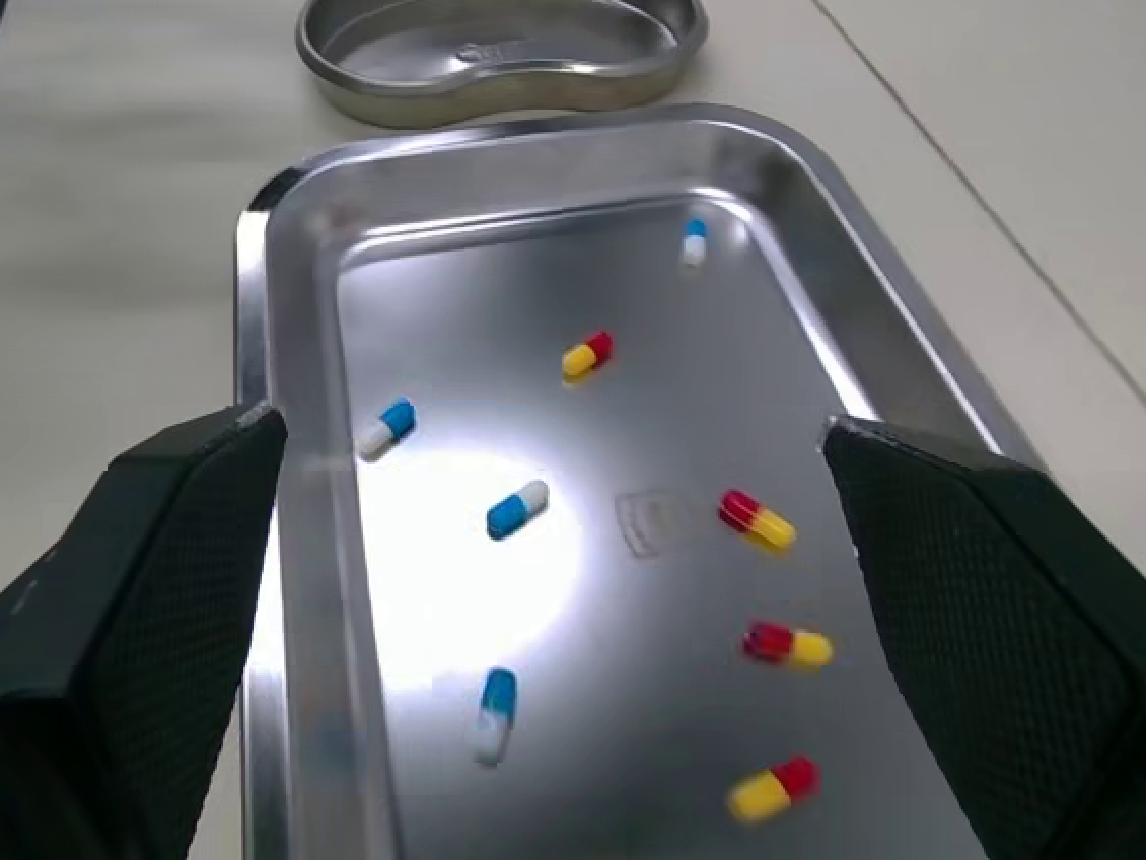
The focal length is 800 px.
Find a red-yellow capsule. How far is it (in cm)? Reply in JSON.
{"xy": [777, 787], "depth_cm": 18.3}
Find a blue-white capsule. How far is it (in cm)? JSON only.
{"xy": [396, 422], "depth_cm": 24.1}
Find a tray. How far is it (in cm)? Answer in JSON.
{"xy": [431, 266], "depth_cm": 28.2}
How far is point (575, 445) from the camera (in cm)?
24.0
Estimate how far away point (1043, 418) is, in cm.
25.0
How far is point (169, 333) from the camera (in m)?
0.263
